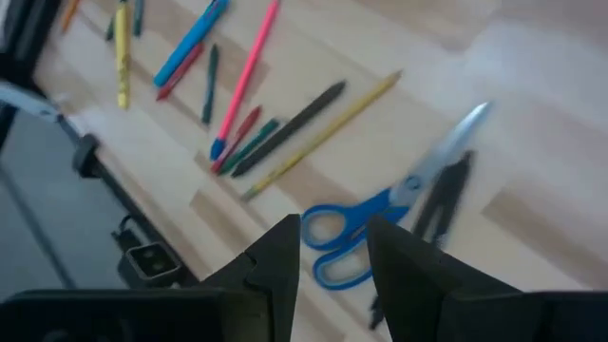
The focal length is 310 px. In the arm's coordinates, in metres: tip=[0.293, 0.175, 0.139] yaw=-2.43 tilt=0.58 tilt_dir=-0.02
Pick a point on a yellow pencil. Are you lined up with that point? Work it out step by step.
Yellow pencil: at (359, 104)
Spot straight below the gripper: (401, 200)
Error right in the image: about -0.035 m
Error up in the image: about 0.080 m
Image right, in the arm's axes = (cos(yaw), sin(yaw)) = (cos(-2.43), sin(-2.43)) = (-0.757, -0.653)
Image up, in the arm's axes = (-sin(yaw), cos(yaw)) = (0.653, -0.757)
Move = error right * image right + error up * image up = -0.035 * (-0.757, -0.653) + 0.080 * (0.653, -0.757) = (0.079, -0.038) m
Target = tip + move = (0.293, 0.175) + (0.079, -0.038) = (0.372, 0.137) m
Length of the move = sqrt(0.079^2 + (-0.038)^2) = 0.088 m
Lined up (within 0.02 m)? 0.088 >= 0.02, so no
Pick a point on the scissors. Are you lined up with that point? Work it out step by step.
Scissors: at (389, 204)
Spot straight below the gripper: (401, 200)
Error right in the image: about -0.009 m
Error up in the image: about -0.004 m
Image right, in the arm's axes = (cos(yaw), sin(yaw)) = (cos(-2.43), sin(-2.43)) = (-0.757, -0.653)
Image up, in the arm's axes = (-sin(yaw), cos(yaw)) = (0.653, -0.757)
Move = error right * image right + error up * image up = -0.009 * (-0.757, -0.653) + (-0.004) * (0.653, -0.757) = (0.004, 0.009) m
Target = tip + move = (0.293, 0.175) + (0.004, 0.009) = (0.297, 0.184) m
Length of the move = sqrt(0.004^2 + 0.009^2) = 0.010 m
Lined up (within 0.02 m)? 0.010 < 0.02, so yes
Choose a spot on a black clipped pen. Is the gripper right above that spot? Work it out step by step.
Black clipped pen: at (332, 93)
Spot straight below the gripper: (401, 200)
Error right in the image: about -0.060 m
Error up in the image: about 0.093 m
Image right, in the arm's axes = (cos(yaw), sin(yaw)) = (cos(-2.43), sin(-2.43)) = (-0.757, -0.653)
Image up, in the arm's axes = (-sin(yaw), cos(yaw)) = (0.653, -0.757)
Move = error right * image right + error up * image up = -0.060 * (-0.757, -0.653) + 0.093 * (0.653, -0.757) = (0.106, -0.031) m
Target = tip + move = (0.293, 0.175) + (0.106, -0.031) = (0.399, 0.144) m
Length of the move = sqrt(0.106^2 + (-0.031)^2) = 0.110 m
Lined up (within 0.02 m)? 0.110 >= 0.02, so no
